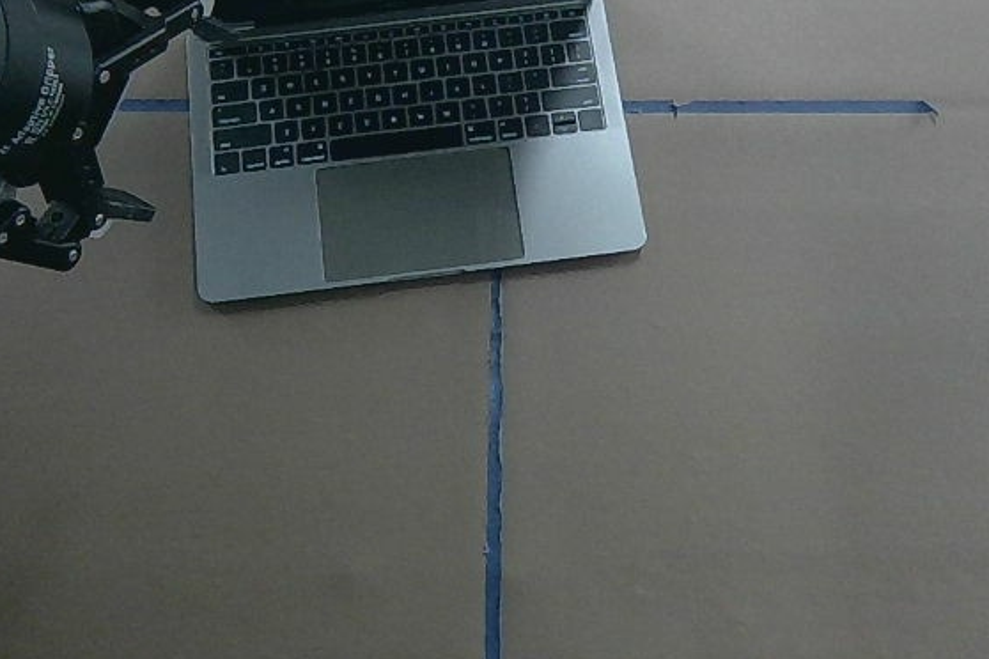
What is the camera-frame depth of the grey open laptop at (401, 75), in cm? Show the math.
Physical size ≈ 31.2 cm
Edges: (186, 97), (616, 53)
Size in the image = √((616 − 186)² + (97 − 53)²) = 432 px
Focal length ≈ 1240 px
Depth = focal length × physical size ÷ size in the image = 1240 × 31.2 ÷ 432 = 89.6 cm
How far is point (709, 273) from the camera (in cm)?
85.4
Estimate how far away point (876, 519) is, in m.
0.80
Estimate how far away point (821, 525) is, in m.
0.79
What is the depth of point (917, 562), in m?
0.79
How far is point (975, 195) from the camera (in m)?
0.88
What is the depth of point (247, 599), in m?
0.78
